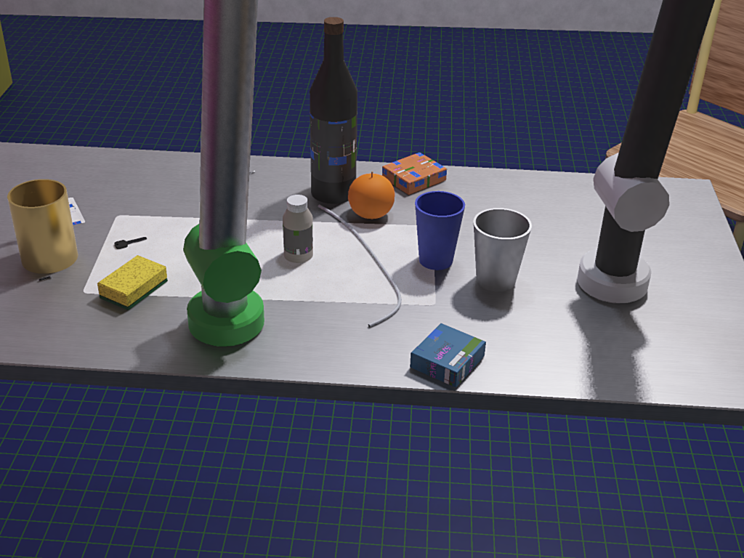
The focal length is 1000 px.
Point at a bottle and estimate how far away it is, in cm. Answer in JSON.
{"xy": [298, 230], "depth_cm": 148.7}
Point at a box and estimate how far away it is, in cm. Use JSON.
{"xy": [414, 173], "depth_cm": 170.6}
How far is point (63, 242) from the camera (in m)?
1.471
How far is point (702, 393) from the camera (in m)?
1.300
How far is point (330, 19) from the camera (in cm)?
152.2
